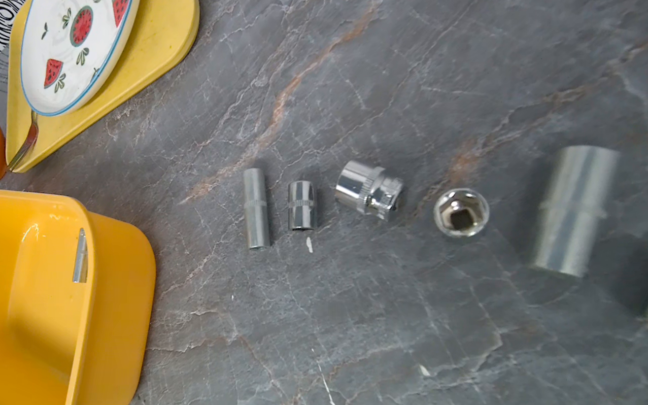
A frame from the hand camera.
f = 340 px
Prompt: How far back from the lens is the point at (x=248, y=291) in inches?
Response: around 8.3 inches

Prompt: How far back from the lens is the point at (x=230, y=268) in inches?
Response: around 8.6 inches

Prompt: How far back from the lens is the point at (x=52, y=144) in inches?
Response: around 12.2 inches

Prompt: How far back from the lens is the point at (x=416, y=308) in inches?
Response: around 7.0 inches

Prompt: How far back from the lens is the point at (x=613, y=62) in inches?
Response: around 6.9 inches

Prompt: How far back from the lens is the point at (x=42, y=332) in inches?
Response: around 10.8 inches

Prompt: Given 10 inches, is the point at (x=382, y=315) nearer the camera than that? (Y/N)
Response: Y

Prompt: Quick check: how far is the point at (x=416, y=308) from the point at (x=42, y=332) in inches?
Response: around 13.4 inches

